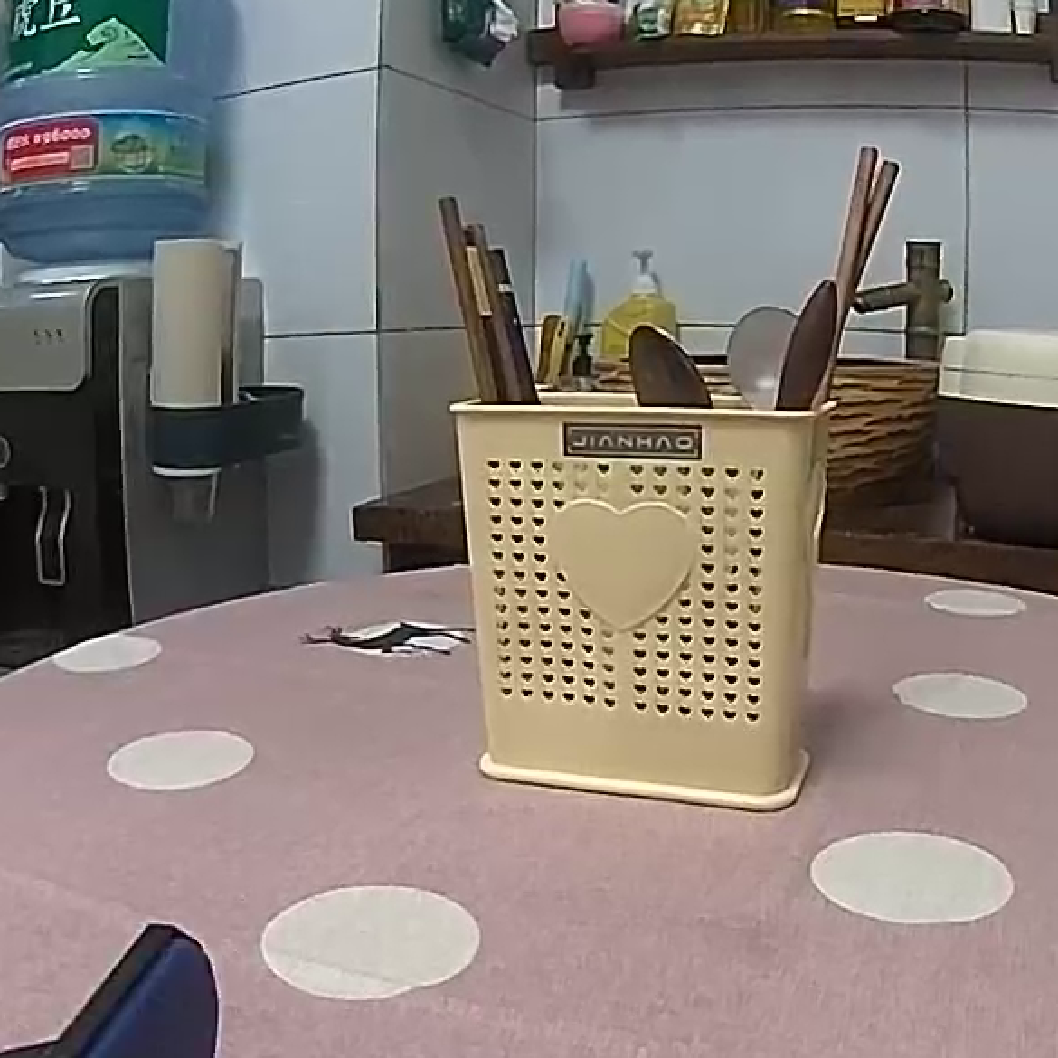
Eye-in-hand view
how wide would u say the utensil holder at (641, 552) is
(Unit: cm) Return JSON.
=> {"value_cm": 13.3}
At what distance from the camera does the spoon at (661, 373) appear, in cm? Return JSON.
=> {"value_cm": 44.6}
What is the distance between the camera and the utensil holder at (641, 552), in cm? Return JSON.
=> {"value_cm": 41.5}
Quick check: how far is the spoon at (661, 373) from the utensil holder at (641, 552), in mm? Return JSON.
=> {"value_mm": 81}
